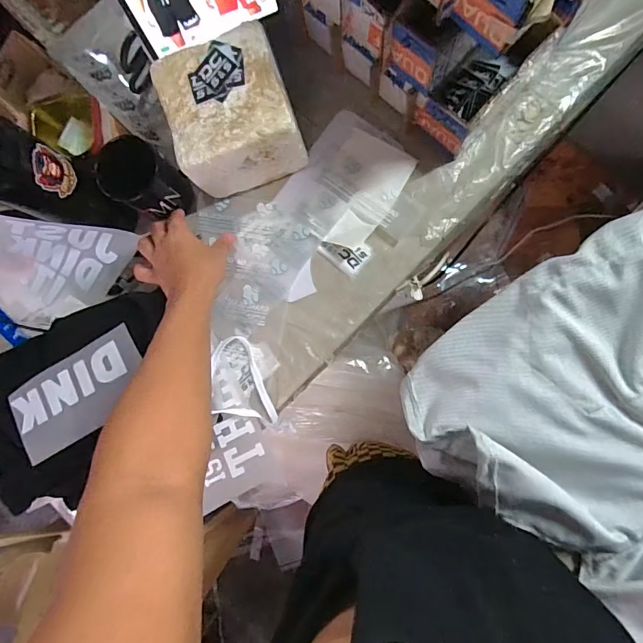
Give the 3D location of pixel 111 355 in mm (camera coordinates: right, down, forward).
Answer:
(-260, 43, 527)

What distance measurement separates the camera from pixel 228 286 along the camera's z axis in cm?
57.2

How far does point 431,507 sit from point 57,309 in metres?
0.566

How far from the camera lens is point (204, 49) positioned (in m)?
0.478

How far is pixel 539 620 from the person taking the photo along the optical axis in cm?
26.4

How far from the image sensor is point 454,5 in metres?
0.376

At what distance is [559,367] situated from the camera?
0.379 meters

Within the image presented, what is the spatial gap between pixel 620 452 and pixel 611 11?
55.4 cm

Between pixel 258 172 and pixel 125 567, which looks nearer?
pixel 125 567

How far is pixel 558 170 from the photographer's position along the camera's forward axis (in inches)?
49.15

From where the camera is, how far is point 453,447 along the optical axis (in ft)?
1.328

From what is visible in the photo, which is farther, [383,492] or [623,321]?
[383,492]

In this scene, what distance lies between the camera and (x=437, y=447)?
41.1cm

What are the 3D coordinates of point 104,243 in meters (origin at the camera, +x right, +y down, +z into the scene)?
(-0.283, -0.102, 0.554)

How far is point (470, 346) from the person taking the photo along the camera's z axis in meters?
0.429

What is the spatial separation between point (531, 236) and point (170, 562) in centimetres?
116.0

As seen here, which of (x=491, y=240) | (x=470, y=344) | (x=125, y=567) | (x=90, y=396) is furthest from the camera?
(x=491, y=240)

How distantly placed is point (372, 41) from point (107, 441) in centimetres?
47.6

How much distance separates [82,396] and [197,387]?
0.752ft

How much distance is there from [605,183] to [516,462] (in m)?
1.111

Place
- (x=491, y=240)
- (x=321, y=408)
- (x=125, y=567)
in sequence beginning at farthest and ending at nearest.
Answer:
(x=491, y=240)
(x=321, y=408)
(x=125, y=567)

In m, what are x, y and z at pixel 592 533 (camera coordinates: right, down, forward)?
(0.228, 0.178, 0.357)

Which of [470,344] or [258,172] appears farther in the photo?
[258,172]
